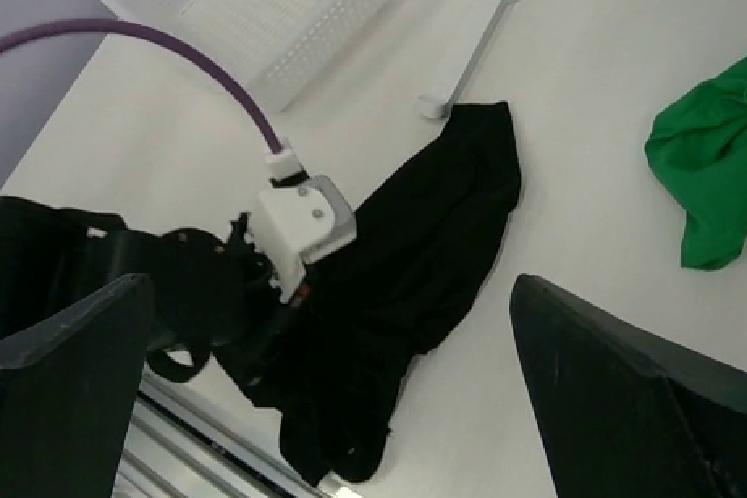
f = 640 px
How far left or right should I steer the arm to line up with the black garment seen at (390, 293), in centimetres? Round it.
right: 5 cm

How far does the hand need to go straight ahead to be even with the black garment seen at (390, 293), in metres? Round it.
about 0.21 m

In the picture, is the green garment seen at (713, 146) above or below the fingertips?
above

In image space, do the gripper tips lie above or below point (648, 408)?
above

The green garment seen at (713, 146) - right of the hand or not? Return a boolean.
true

